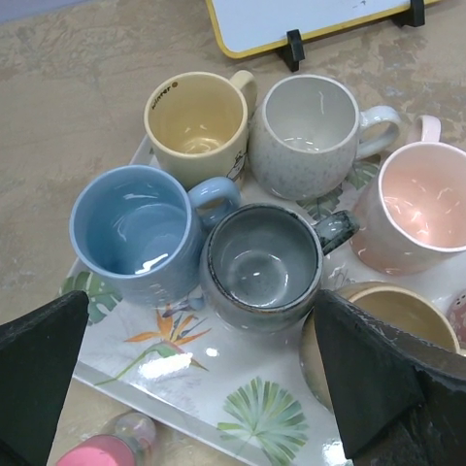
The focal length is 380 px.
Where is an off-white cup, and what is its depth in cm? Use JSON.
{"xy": [197, 112], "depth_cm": 33.2}
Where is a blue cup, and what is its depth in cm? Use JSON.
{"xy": [136, 227], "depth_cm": 34.8}
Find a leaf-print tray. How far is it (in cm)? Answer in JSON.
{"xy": [229, 387], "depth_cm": 31.8}
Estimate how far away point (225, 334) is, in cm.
33.1
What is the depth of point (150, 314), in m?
0.339
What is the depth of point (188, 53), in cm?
43.7
